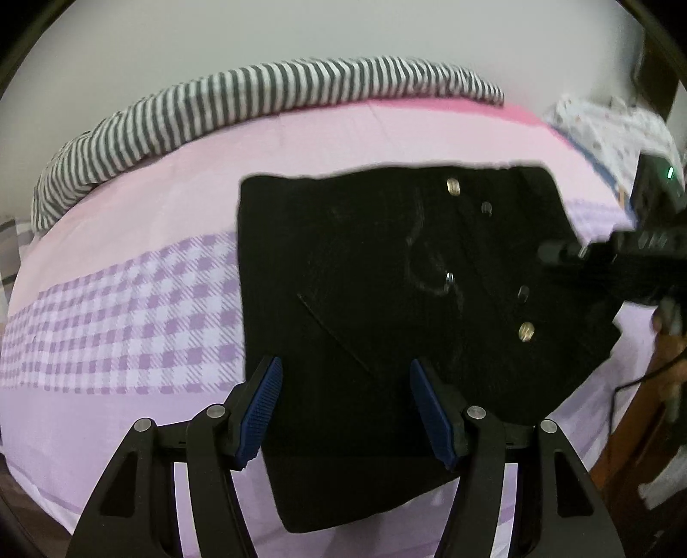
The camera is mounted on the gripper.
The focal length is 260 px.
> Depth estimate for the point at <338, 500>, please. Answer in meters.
0.11 meters
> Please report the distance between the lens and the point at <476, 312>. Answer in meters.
0.14 meters
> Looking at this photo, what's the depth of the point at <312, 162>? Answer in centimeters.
28 centimeters
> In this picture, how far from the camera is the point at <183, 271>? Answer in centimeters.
20 centimeters
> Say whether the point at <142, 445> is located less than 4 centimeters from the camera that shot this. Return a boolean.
false
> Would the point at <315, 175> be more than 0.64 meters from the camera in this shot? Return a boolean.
false
